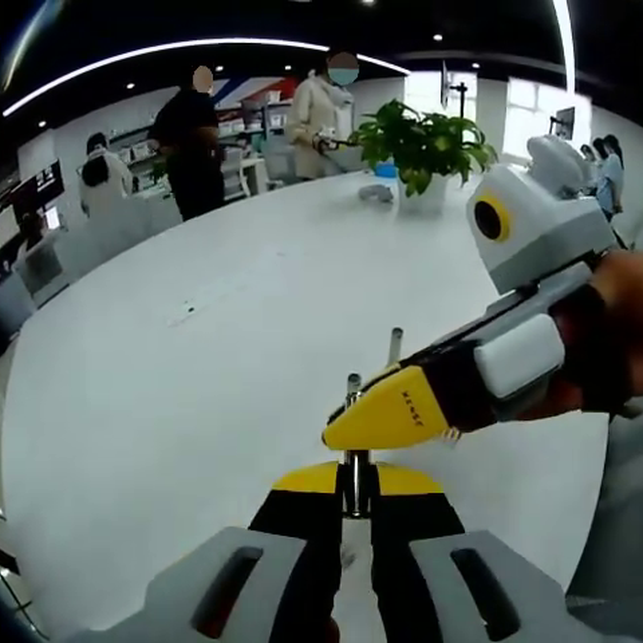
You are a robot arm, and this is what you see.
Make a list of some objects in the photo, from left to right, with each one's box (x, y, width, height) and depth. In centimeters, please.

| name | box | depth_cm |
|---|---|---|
| green potted plant | [150, 158, 17, 26] | 219.2 |
| gray chair | [221, 147, 30, 55] | 241.2 |
| gray chair | [261, 137, 38, 52] | 184.5 |
| gray chair | [324, 146, 43, 31] | 130.2 |
| green potted plant | [351, 100, 146, 110] | 58.5 |

